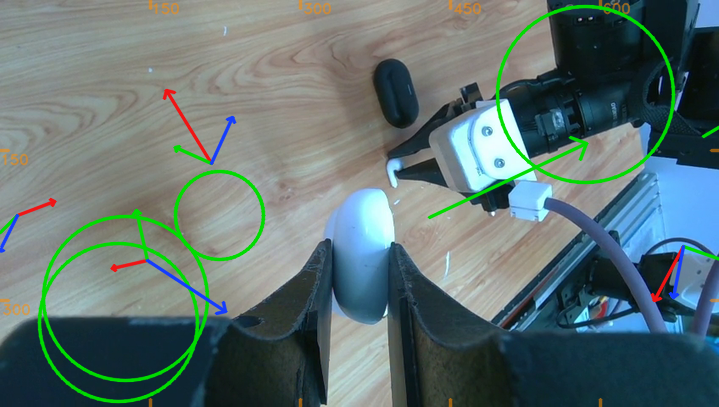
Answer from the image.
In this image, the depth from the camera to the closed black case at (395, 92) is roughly 35.3 centimeters.
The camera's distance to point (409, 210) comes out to 39.6 centimeters.
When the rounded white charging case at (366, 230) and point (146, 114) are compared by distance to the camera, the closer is the rounded white charging case at (366, 230).
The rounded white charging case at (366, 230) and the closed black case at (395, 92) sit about 25.1 centimeters from each other.
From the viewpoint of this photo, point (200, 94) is 27.9 centimeters away.
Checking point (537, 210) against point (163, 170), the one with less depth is point (537, 210).
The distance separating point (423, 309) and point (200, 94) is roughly 26.2 centimeters.
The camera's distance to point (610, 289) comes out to 57.6 centimeters.
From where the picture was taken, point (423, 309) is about 8.6 centimeters away.
